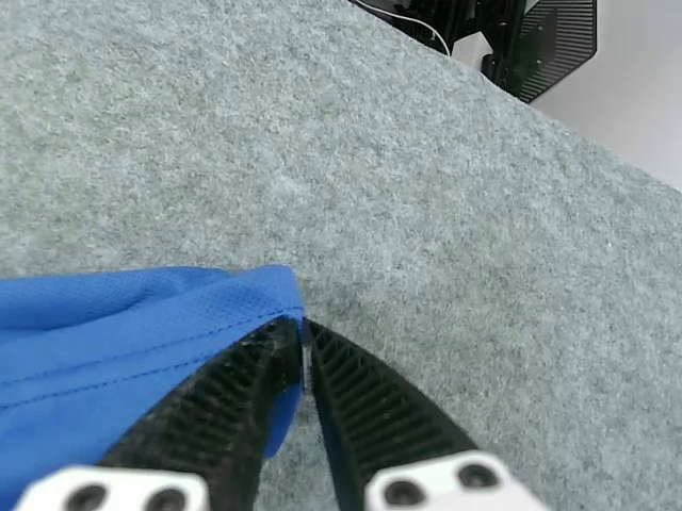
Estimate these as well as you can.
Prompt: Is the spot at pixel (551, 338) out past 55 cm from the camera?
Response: No.

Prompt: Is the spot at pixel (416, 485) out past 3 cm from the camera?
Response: Yes.

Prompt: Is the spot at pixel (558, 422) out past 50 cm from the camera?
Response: No.

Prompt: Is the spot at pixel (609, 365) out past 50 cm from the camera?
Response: No.

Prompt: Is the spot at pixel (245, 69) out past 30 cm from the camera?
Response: No.

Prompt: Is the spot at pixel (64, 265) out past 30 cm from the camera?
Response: No.

